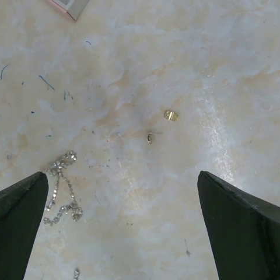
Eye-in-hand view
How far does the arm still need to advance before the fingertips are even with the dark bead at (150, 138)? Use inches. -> approx. 4.2 in
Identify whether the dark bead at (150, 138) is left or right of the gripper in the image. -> right
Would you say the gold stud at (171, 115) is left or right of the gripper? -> right
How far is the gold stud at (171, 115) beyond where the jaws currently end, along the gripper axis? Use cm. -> approx. 12.3 cm
